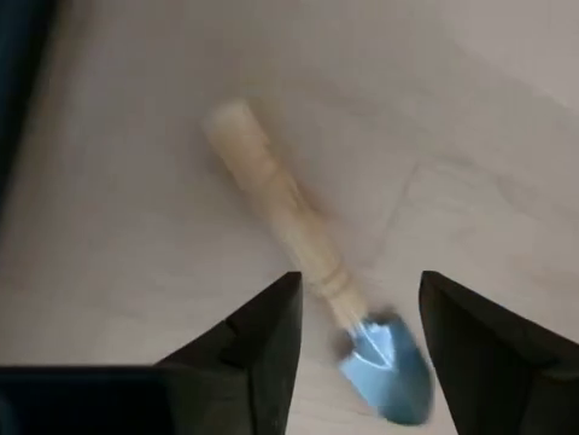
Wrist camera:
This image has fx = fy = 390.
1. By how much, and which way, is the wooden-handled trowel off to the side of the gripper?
right 0.7 inches
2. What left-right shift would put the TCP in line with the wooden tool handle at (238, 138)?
left 1.6 inches
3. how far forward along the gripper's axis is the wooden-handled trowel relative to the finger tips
1.8 inches
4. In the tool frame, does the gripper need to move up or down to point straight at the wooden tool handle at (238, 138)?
up
